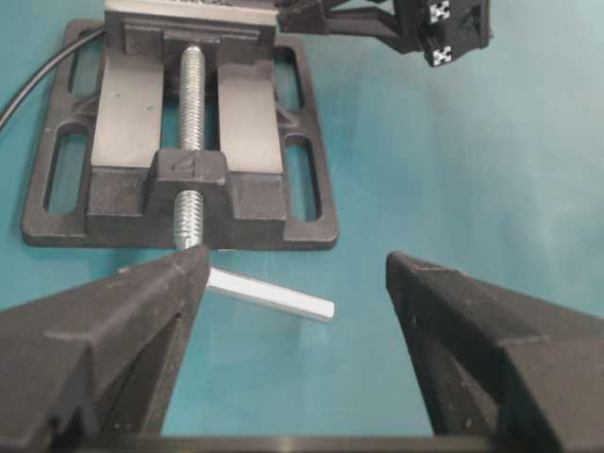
Prompt: Find out if the spot at 581,73 is farther than 830 mm from the camera
Reply YES or NO.
Response: NO

Prompt: Find out if the spot at 34,179 is farther than 600 mm from the camera
Reply YES or NO.
Response: NO

Prompt: Find out if the spot at 411,350 is farther than 300 mm from the camera
Reply YES or NO.
Response: NO

Prompt: Find out if the spot at 330,103 is farther than 800 mm from the camera
Reply YES or NO.
Response: NO

Prompt: Find out if the spot at 492,431 is farther than 200 mm from the camera
Reply YES or NO.
Response: NO

